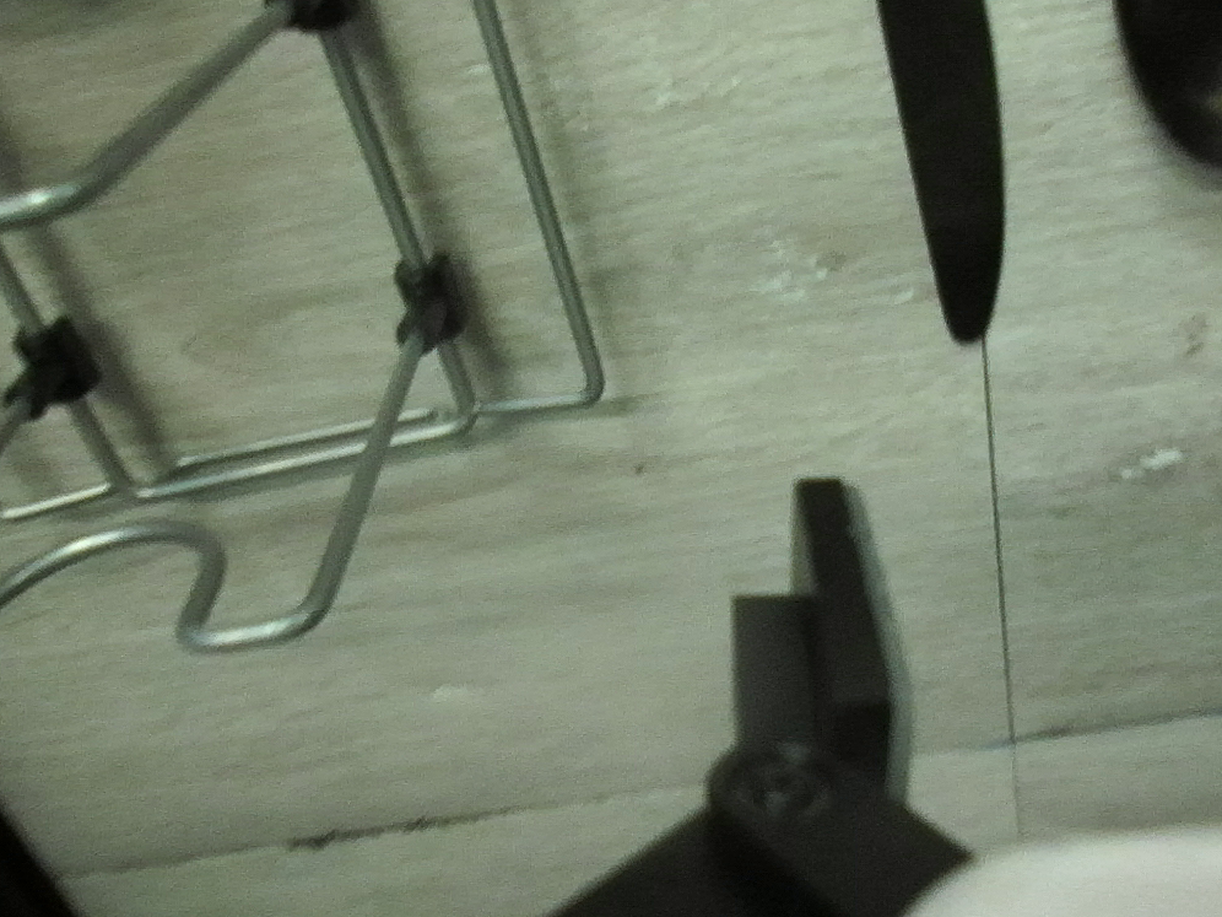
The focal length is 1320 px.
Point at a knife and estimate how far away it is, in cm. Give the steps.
Location: (946, 113)
Edges: (898, 109), (997, 89)
Span in the image = √((997 - 898)² + (109 - 89)²) = 101 px
Real span ≈ 2.1 cm
Depth = focal length × real span / span in the image = 1320 × 2.1 / 101 = 27.4 cm
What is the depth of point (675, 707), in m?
0.381
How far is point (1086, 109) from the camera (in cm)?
28.5
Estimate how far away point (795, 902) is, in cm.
10.0
